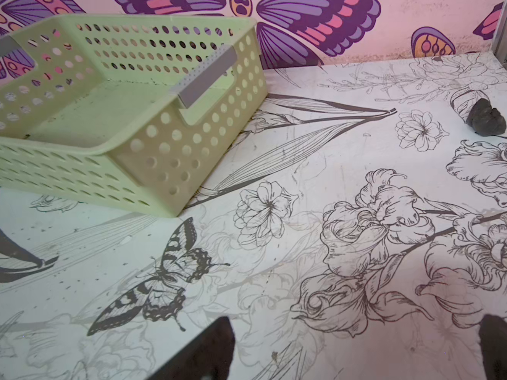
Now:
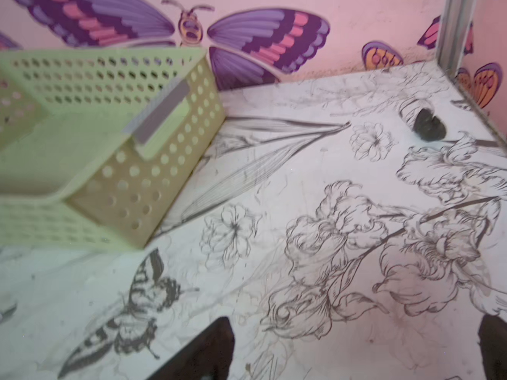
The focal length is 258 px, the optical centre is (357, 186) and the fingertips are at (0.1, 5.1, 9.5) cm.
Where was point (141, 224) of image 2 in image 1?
[178, 190]
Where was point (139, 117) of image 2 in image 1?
[186, 79]
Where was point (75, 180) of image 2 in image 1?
[120, 134]
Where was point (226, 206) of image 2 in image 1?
[262, 182]
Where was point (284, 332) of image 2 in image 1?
[315, 323]
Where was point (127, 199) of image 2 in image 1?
[167, 163]
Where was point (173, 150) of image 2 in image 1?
[215, 120]
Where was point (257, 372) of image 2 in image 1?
[284, 363]
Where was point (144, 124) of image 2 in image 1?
[190, 86]
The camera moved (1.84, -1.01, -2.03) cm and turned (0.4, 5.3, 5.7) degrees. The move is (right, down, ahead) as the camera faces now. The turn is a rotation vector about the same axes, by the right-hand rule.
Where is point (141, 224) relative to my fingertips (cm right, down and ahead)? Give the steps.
In image 1: (178, 190)
Lens distortion: small, but non-square pixels can throw off triangulation
Depth ≈ 22.4 cm
Right of the camera ≈ -18.8 cm
Down from the camera ≈ 3.1 cm
Offset = (right, down, depth) - fingertips = (-18.8, 3.1, 22.4) - (0.1, 5.1, 9.5) = (-18.9, -2.0, 12.9) cm
Between the fingers? no
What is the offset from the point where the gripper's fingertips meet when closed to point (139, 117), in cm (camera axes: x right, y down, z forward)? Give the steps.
In image 1: (186, 79)
Lens distortion: small, but non-square pixels can throw off triangulation
Depth ≈ 21.3 cm
Right of the camera ≈ -18.1 cm
Down from the camera ≈ -5.3 cm
Offset = (right, down, depth) - fingertips = (-18.1, -5.3, 21.3) - (0.1, 5.1, 9.5) = (-18.2, -10.4, 11.8) cm
Between the fingers? no
